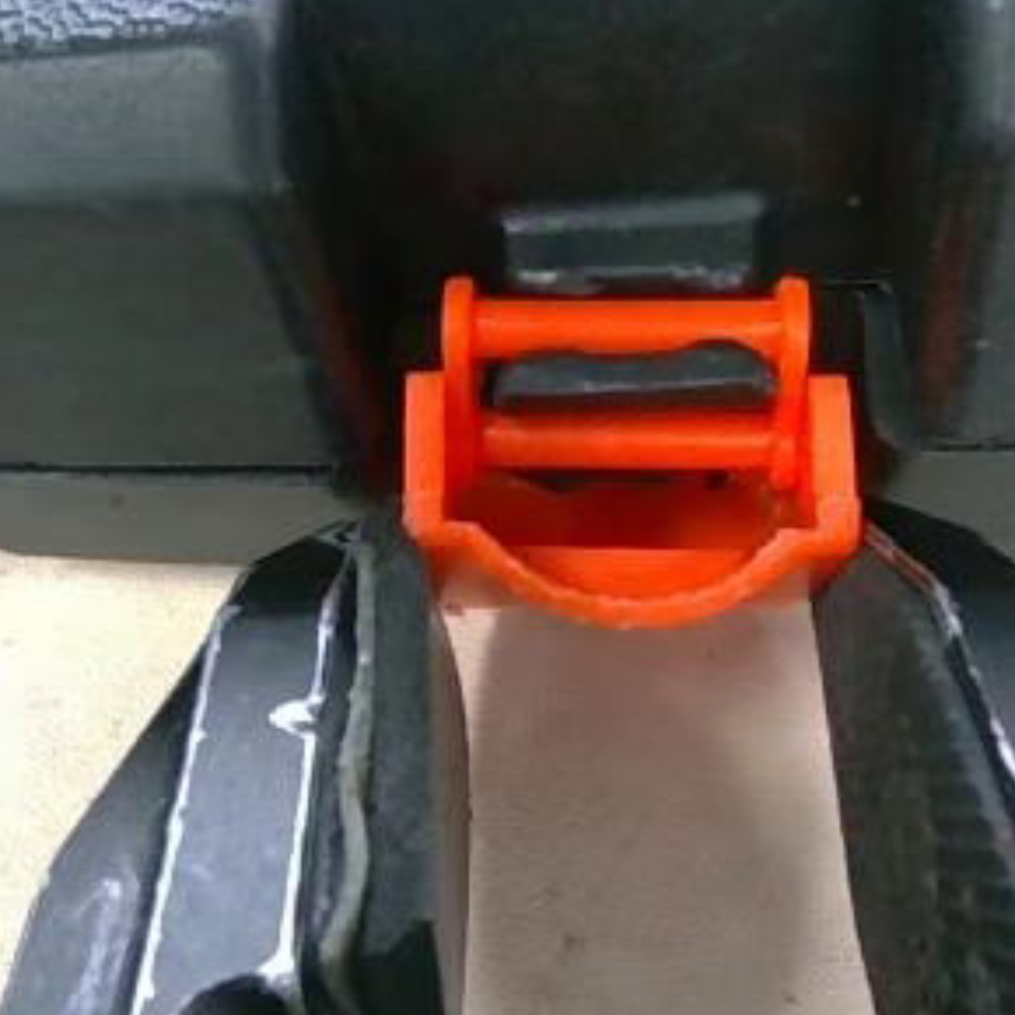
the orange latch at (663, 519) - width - 1.0 inches
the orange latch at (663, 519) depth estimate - 3.7 inches
